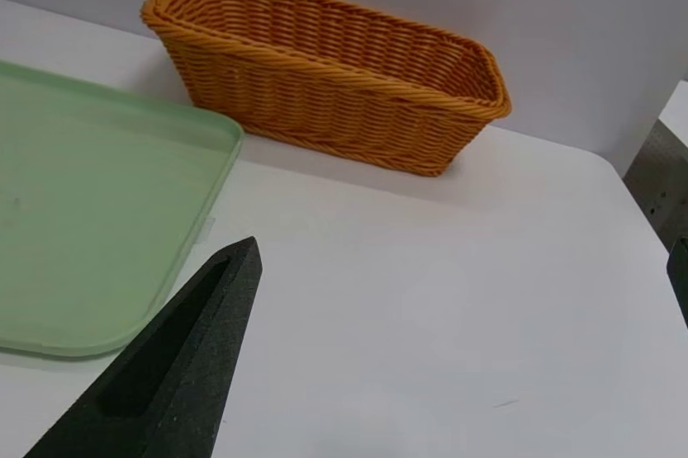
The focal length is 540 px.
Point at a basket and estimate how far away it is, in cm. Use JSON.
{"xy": [355, 82], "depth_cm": 39.8}
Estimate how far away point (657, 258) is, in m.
0.488
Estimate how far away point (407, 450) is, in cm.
26.8
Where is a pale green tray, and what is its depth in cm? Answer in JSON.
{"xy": [54, 173], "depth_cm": 34.9}
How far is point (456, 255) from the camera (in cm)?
40.7
